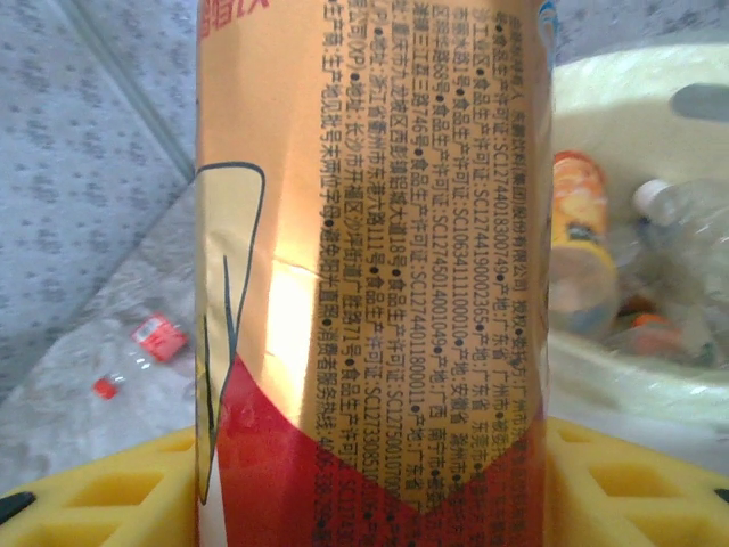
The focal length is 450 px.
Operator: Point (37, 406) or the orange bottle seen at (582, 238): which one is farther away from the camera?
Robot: Point (37, 406)
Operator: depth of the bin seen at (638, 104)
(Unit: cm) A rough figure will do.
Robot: 34 centimetres
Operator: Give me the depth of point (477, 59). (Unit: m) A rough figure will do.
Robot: 0.06 metres
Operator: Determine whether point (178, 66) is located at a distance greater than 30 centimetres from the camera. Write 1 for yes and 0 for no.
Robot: 1
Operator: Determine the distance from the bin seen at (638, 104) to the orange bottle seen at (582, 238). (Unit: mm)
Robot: 142 millimetres
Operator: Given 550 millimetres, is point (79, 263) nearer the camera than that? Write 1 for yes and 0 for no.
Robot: 0
